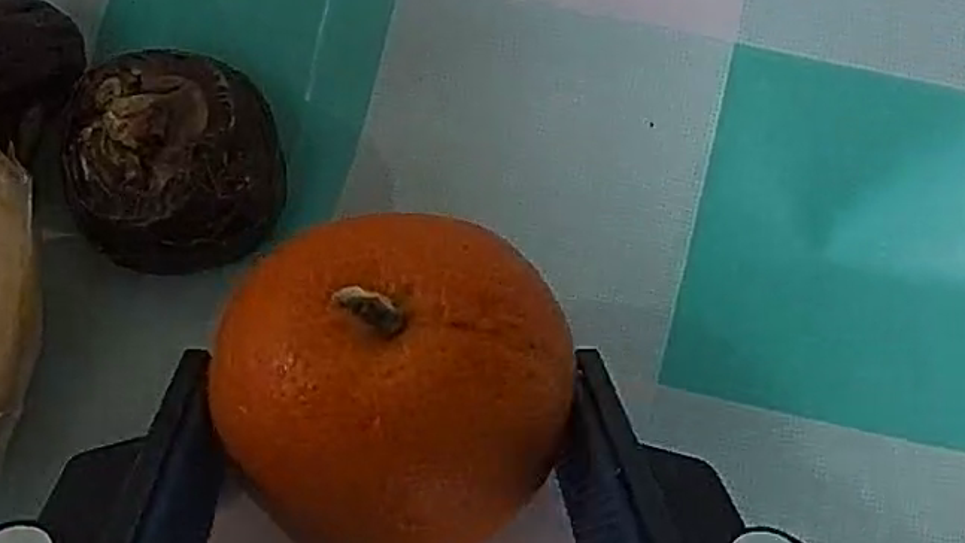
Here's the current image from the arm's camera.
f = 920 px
Would tapping the dark round fruit at (170, 154) from the left move it closer to the middle of the image?
Answer: Yes
After swapping the dark round fruit at (170, 154) with the orange at (394, 357), is the dark round fruit at (170, 154) on the left or right side of the orange at (394, 357), as seen by the camera?
Answer: Right
Scanning this photo from top to bottom, which of the dark round fruit at (170, 154) or the orange at (394, 357) do you reach last?
Answer: The orange
If this photo were rotated 180 degrees, which would then sit nearer the top edge, the dark round fruit at (170, 154) or the orange at (394, 357)?
Answer: The orange
